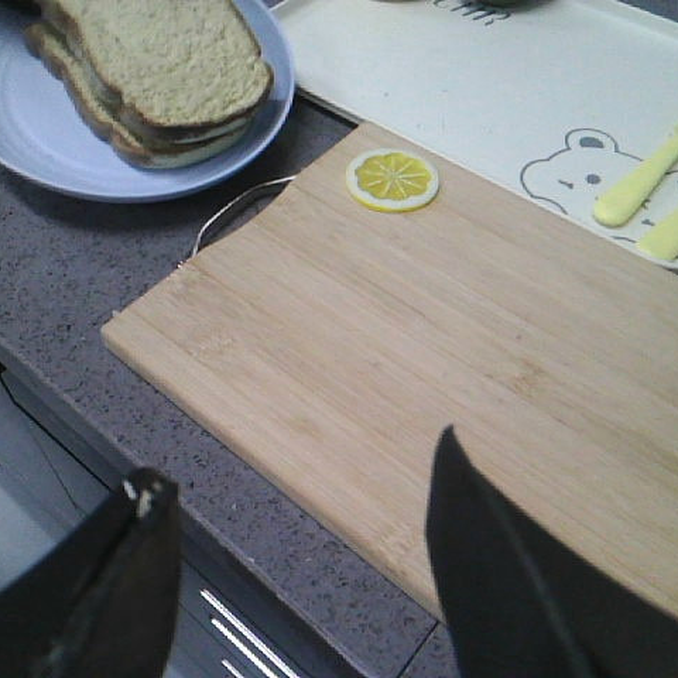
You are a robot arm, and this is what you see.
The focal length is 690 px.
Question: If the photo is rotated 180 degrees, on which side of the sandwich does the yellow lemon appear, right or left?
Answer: Left

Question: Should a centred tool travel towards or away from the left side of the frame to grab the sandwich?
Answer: Towards

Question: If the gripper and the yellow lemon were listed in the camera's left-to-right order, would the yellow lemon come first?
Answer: No

